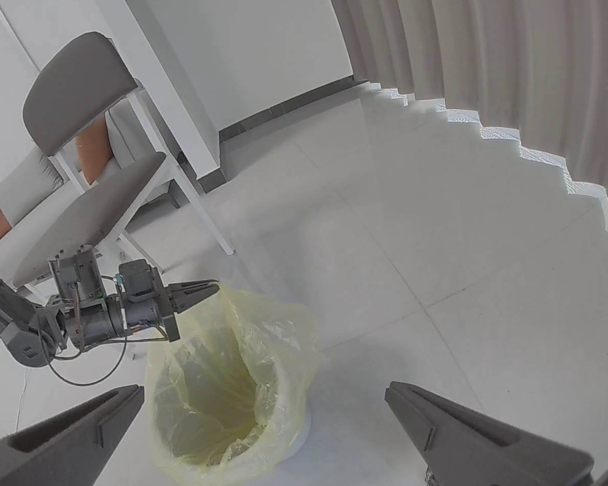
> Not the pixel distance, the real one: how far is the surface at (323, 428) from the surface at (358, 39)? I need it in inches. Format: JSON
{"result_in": 82.6}
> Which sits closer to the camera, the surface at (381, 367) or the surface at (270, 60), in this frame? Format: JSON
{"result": "surface at (381, 367)"}
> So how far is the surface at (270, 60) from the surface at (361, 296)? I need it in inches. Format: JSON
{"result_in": 69.8}
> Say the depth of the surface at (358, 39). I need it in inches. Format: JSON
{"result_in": 61.3}
